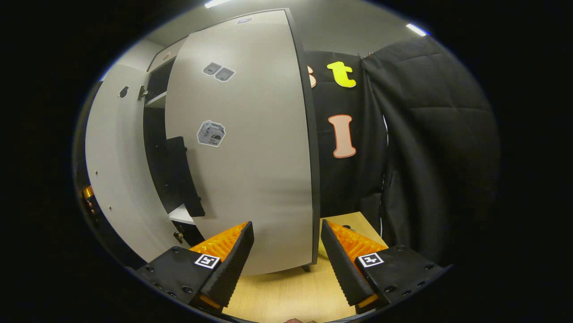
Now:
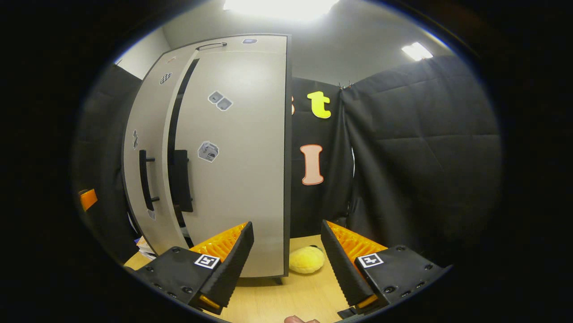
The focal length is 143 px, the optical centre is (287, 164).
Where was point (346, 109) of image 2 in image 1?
[371, 78]
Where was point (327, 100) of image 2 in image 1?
[350, 70]
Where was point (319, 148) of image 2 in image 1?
[349, 118]
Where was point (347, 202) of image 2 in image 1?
[382, 176]
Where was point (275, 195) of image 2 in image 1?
[299, 174]
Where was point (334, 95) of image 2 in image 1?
[356, 65]
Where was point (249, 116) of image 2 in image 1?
[256, 85]
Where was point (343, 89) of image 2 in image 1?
[364, 59]
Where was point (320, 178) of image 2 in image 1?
[353, 150]
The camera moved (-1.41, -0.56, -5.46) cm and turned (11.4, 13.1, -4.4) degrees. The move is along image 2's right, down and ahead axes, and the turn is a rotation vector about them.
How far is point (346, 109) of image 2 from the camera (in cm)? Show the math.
Match in image 1: (371, 78)
Lens distortion: too large to triangulate
Estimated depth ≈ 102.5 cm
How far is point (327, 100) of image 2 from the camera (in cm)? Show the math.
Match in image 1: (350, 70)
Lens distortion: too large to triangulate
Estimated depth ≈ 102.9 cm
